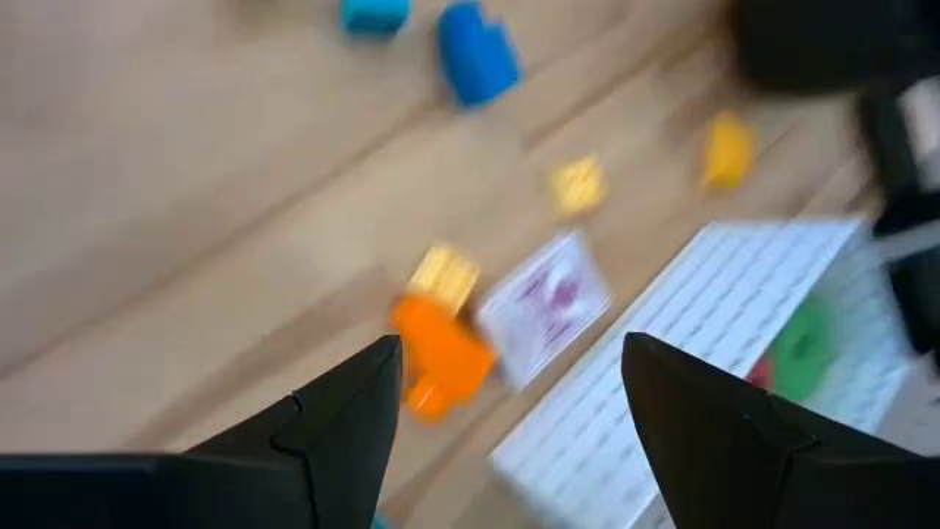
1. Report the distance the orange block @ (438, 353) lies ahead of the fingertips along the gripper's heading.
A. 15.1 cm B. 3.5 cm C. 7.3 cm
A.
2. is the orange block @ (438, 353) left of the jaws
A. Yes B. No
A.
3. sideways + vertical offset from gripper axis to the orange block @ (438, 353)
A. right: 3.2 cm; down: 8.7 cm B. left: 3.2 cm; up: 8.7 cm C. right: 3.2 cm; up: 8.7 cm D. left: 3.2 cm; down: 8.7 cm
D.
